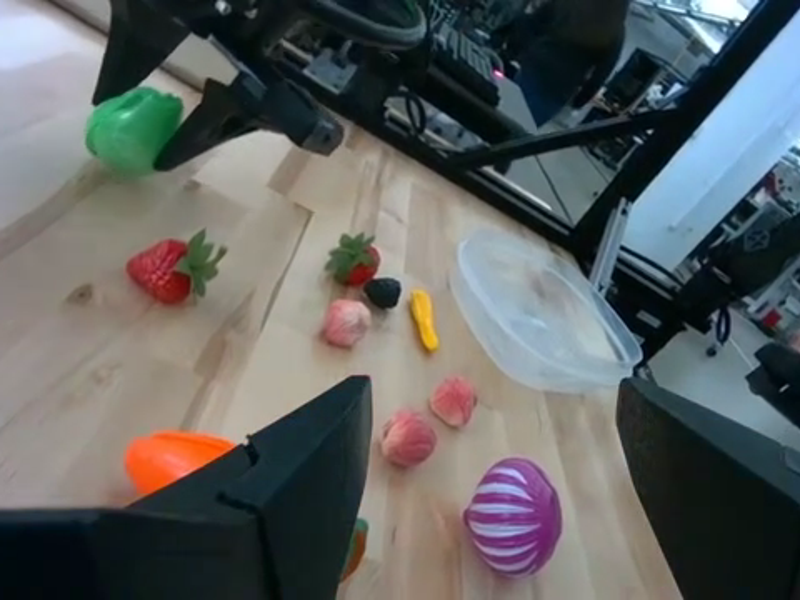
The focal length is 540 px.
Prompt: Which way should I push the small pink ball near (345, 327) to get it farther from the magenta white-striped ball near (512, 517): left or right, from the camera's view?
Response: left

Prompt: In a coordinate system for this image where y increases upward, would the magenta white-striped ball near (512, 517) get a lower y value than the small pink ball near (345, 327)?
Response: yes

Prompt: In pixel coordinates, is x of the small pink ball near (345, 327) minus x of the magenta white-striped ball near (512, 517) positive or negative?
Response: negative

